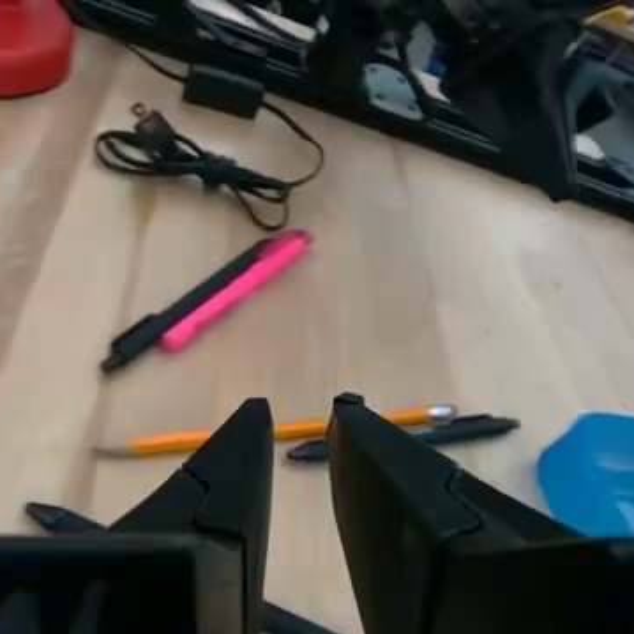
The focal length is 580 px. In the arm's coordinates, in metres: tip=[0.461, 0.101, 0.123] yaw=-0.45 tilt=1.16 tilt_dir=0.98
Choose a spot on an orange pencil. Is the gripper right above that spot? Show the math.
Orange pencil: pixel (173, 442)
Spot straight below the gripper: (160, 623)
Error right in the image ≈ -0.002 m
Error up in the image ≈ 0.069 m
Image right, in the arm's axes = (cos(yaw), sin(yaw)) = (cos(-0.45), sin(-0.45)) = (0.900, -0.435)
Image up, in the arm's axes = (-sin(yaw), cos(yaw)) = (0.435, 0.900)
Move = error right × image right + error up × image up = -0.002 × (0.900, -0.435) + 0.069 × (0.435, 0.900) = (0.028, 0.063) m
Goal = tip + move = (0.461, 0.101) + (0.028, 0.063) = (0.489, 0.164) m
Distance to move = √(0.028² + 0.063²) = 0.069 m
Lined up (within 0.02 m)? 0.069 ≥ 0.02, so no
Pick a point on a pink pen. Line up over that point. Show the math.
Pink pen: pixel (286, 248)
Spot straight below the gripper: (160, 623)
Error right in the image ≈ 0.052 m
Error up in the image ≈ 0.206 m
Image right, in the arm's axes = (cos(yaw), sin(yaw)) = (cos(-0.45), sin(-0.45)) = (0.900, -0.435)
Image up, in the arm's axes = (-sin(yaw), cos(yaw)) = (0.435, 0.900)
Move = error right × image right + error up × image up = 0.052 × (0.900, -0.435) + 0.206 × (0.435, 0.900) = (0.136, 0.163) m
Goal = tip + move = (0.461, 0.101) + (0.136, 0.163) = (0.597, 0.264) m
Distance to move = √(0.136² + 0.163²) = 0.212 m
Lined up before moving (within 0.02 m)? 0.212 ≥ 0.02, so no
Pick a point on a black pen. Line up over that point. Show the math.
Black pen: pixel (472, 426)
Spot straight below the gripper: (160, 623)
Error right in the image ≈ 0.152 m
Error up in the image ≈ 0.108 m
Image right, in the arm's axes = (cos(yaw), sin(yaw)) = (cos(-0.45), sin(-0.45)) = (0.900, -0.435)
Image up, in the arm's axes = (-sin(yaw), cos(yaw)) = (0.435, 0.900)
Move = error right × image right + error up × image up = 0.152 × (0.900, -0.435) + 0.108 × (0.435, 0.900) = (0.184, 0.031) m
Goal = tip + move = (0.461, 0.101) + (0.184, 0.031) = (0.645, 0.132) m
Distance to move = √(0.184² + 0.031²) = 0.187 m
Lined up before moving (within 0.02 m)? 0.187 ≥ 0.02, so no
